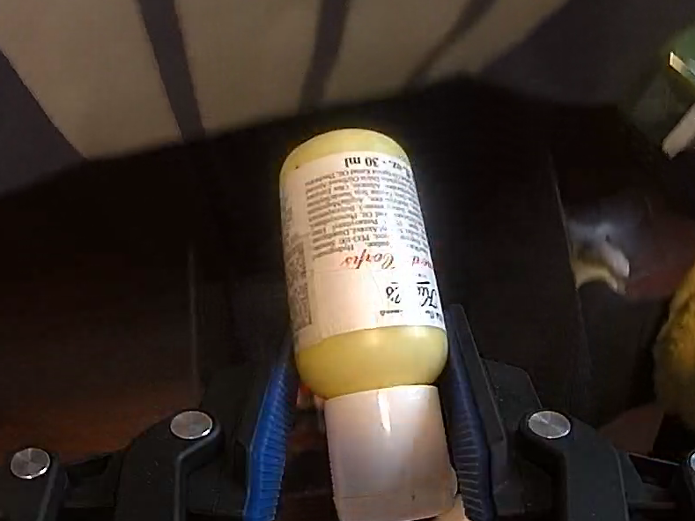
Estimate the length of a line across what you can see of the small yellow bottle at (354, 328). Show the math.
Actual size: about 2.8 cm
Edges: (294, 338), (442, 314)
Size in the image = sqrt((442 - 294)^2 + (338 - 314)^2) = 150 px
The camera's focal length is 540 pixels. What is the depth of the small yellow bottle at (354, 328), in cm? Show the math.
Depth = focal length * actual size / size in the image = 540 * 2.8 / 150 = 10.1 cm
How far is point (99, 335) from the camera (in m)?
0.391
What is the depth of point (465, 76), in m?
0.276
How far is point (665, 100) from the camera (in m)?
0.122
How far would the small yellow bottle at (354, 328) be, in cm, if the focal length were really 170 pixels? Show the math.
Depth = focal length * actual size / size in the image = 170 * 2.8 / 150 = 3.2 cm
